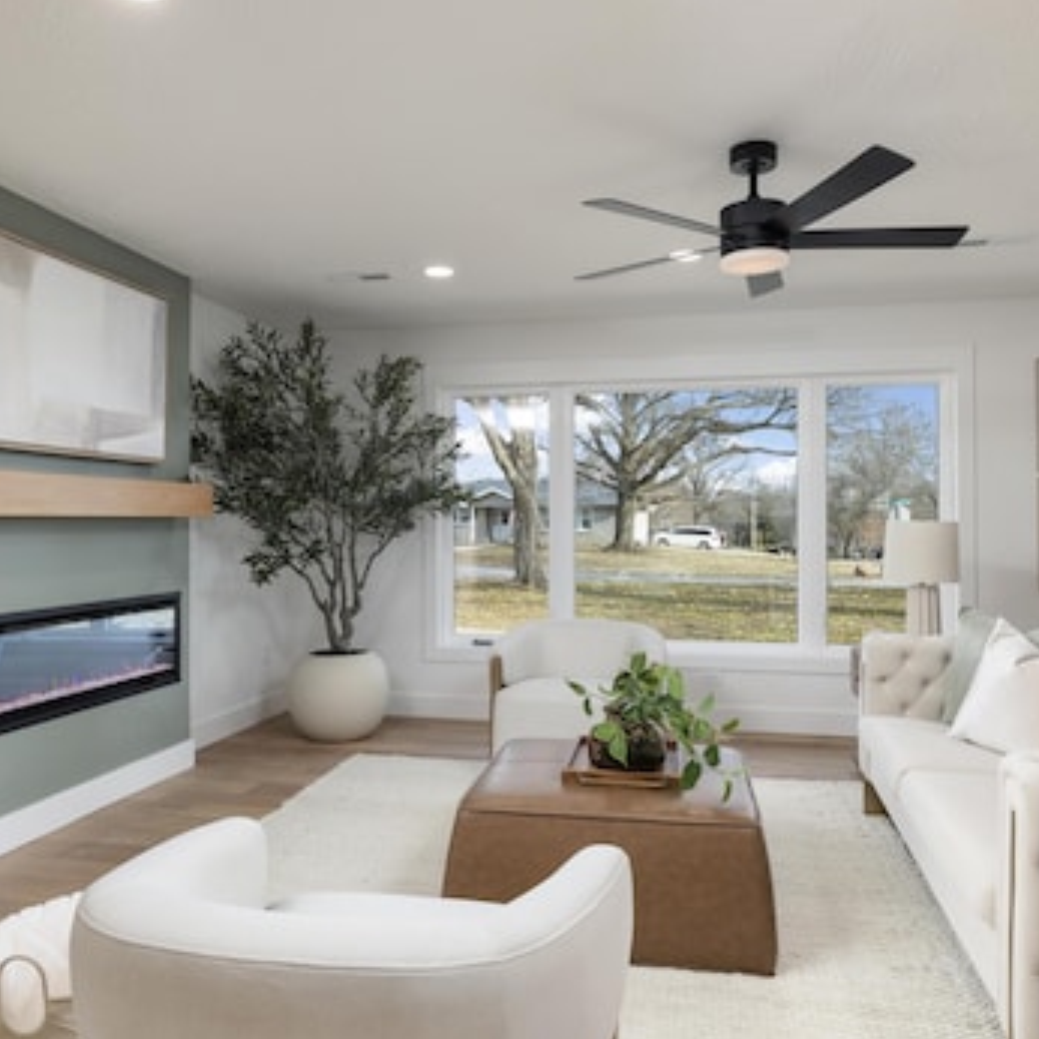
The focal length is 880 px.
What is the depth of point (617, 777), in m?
2.71
